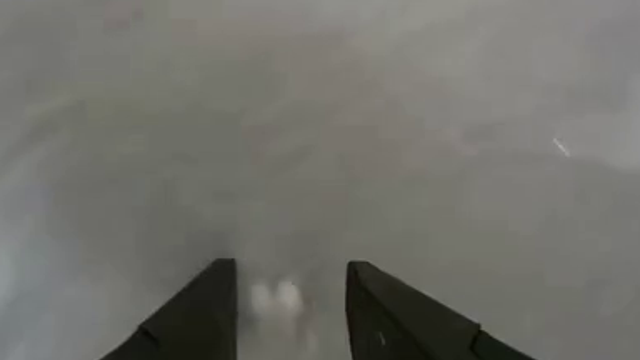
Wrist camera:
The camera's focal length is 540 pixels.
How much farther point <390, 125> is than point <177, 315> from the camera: 33 millimetres.
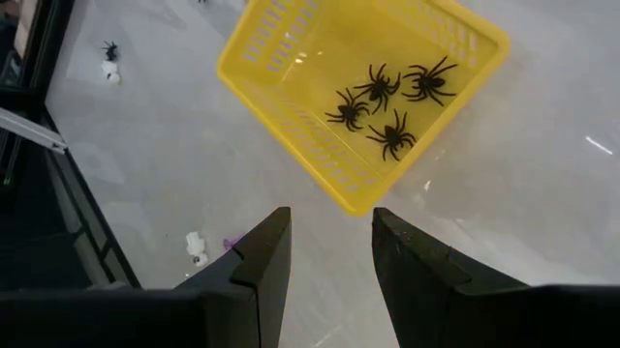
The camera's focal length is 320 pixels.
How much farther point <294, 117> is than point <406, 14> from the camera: 36 millimetres.
